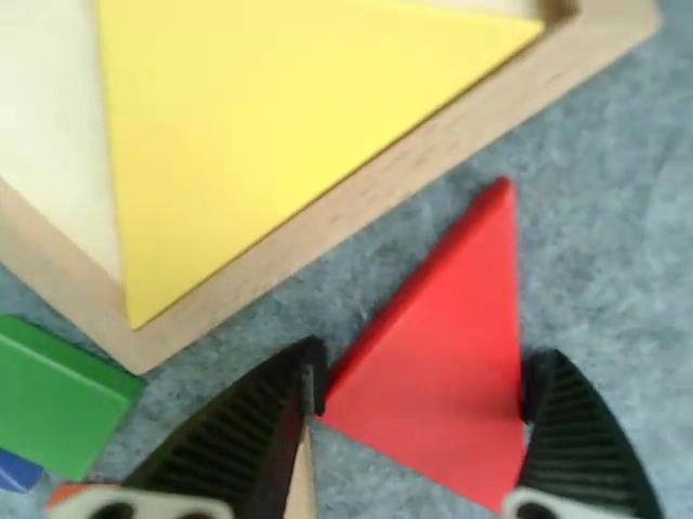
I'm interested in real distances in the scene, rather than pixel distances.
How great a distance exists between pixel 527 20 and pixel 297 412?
85 millimetres

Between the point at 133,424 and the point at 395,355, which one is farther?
the point at 133,424

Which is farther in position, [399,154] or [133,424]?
[133,424]

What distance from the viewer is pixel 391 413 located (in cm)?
11.1

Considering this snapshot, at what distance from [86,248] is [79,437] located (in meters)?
0.049

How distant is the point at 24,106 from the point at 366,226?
68 millimetres

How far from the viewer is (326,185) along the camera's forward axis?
8.7cm

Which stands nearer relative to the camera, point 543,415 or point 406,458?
point 543,415

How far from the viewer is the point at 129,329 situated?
0.345ft

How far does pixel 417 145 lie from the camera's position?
0.274 ft

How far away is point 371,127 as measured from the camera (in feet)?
0.269

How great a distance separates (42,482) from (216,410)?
9.3cm

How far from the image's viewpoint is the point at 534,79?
78 millimetres

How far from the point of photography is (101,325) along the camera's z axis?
0.344ft

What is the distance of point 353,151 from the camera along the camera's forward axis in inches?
3.32

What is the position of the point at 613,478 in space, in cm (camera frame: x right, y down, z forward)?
(4.1, 3.6, 7.9)

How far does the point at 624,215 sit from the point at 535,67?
3.9cm

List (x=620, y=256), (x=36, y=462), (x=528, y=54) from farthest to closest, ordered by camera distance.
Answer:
1. (x=36, y=462)
2. (x=620, y=256)
3. (x=528, y=54)

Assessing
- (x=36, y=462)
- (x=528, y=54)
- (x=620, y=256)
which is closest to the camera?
(x=528, y=54)

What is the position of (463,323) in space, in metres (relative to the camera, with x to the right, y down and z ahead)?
(0.021, 0.013, 0.099)

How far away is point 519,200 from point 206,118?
2.38 inches

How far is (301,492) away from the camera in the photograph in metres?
0.127

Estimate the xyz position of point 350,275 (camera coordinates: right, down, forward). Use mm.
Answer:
(-2, 3, 106)
